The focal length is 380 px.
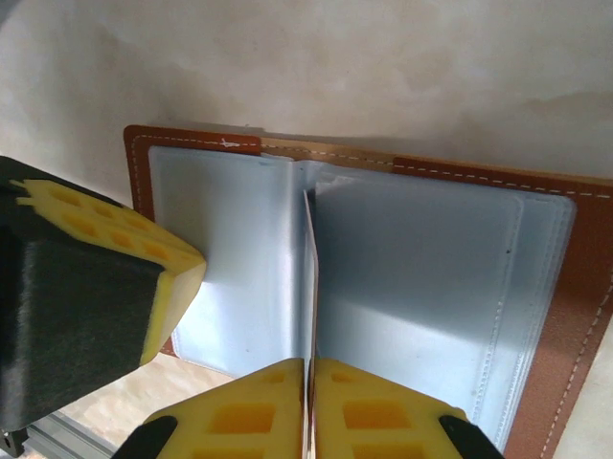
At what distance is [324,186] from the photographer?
0.376ft

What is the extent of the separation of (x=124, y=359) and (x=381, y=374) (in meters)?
0.08

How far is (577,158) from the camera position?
9.1cm

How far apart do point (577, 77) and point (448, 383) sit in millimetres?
91

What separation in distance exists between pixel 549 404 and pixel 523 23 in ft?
0.34

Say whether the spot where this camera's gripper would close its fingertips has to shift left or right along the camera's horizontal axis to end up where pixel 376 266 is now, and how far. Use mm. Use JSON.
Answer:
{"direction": "right", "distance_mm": 21}

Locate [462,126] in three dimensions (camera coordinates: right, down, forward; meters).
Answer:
(0.041, -0.028, 0.099)

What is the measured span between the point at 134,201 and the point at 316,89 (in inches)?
3.46

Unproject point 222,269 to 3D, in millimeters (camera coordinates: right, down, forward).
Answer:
(-31, 13, 138)

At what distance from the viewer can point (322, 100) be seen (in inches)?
4.39

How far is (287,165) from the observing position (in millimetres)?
115

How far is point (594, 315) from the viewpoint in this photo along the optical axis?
0.311 feet

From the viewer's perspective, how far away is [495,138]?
0.316ft

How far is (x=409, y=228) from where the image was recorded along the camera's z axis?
108 millimetres

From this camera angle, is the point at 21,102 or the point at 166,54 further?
the point at 21,102

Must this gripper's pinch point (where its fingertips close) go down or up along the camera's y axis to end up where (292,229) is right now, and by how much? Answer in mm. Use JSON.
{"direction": "up", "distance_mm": 37}

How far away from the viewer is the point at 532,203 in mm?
93

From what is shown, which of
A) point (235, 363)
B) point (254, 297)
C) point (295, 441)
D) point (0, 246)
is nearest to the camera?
point (295, 441)

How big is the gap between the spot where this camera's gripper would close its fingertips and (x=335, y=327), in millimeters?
39

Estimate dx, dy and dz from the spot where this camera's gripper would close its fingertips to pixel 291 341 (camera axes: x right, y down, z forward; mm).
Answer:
(-6, 4, 44)

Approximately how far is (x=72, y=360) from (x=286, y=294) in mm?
65

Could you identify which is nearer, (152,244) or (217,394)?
(217,394)

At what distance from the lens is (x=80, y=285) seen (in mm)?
90

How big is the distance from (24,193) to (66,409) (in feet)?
0.73

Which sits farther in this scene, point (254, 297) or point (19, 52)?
point (19, 52)

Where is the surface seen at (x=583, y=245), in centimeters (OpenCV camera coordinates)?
(6.8, 0.3, 9.2)

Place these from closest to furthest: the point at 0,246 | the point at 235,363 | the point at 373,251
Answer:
the point at 0,246
the point at 373,251
the point at 235,363
